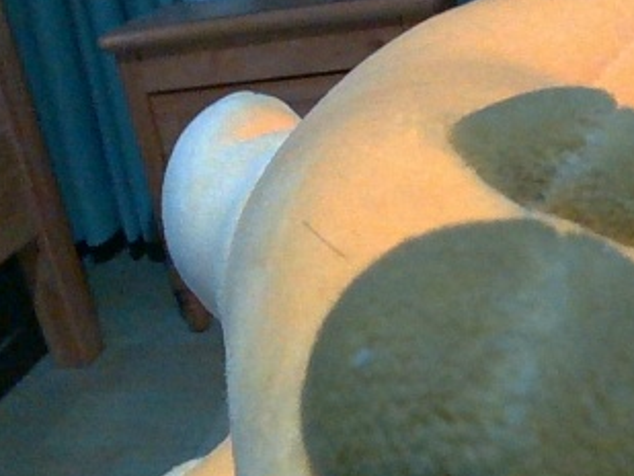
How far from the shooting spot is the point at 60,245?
130.8cm

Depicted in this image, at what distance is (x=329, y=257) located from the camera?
0.070m

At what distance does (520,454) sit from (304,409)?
0.054ft

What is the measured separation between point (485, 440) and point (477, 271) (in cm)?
1.3

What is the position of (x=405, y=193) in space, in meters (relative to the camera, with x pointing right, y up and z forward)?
(0.008, 0.004, 0.071)

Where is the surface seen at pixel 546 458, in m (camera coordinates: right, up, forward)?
(0.014, -0.014, 0.051)

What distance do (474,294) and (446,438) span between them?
11mm

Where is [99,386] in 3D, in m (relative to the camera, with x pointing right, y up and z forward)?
(-0.329, -0.225, 1.286)

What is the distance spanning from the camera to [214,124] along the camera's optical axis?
6.72 inches

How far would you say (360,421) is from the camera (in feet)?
0.179

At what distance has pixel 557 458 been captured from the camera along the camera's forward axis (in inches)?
1.99

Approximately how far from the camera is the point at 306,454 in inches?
2.32

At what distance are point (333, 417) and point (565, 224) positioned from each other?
0.081ft

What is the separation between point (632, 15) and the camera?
0.122 metres

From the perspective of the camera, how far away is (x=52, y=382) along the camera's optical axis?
1.327 m

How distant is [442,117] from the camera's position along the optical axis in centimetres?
8.0
